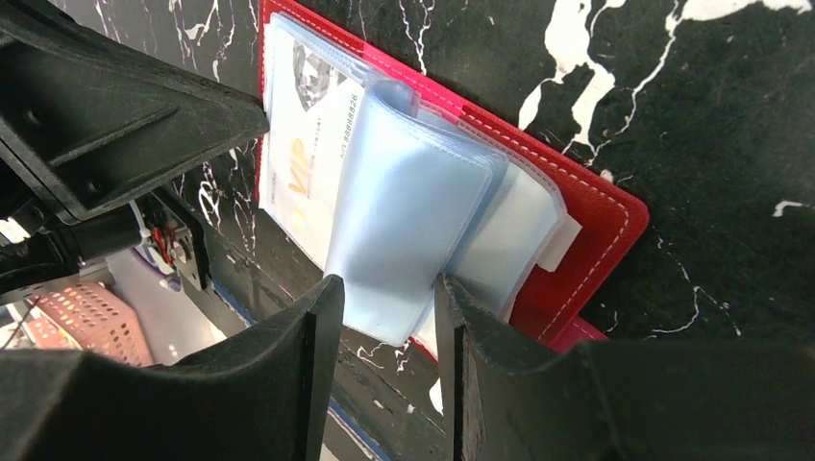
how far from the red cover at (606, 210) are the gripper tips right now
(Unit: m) approx 0.076 m
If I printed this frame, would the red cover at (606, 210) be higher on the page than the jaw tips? yes
